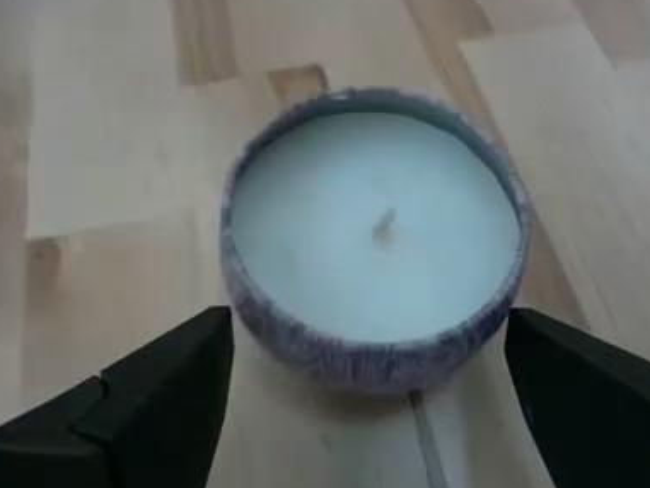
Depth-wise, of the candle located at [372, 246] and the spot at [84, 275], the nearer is the candle located at [372, 246].
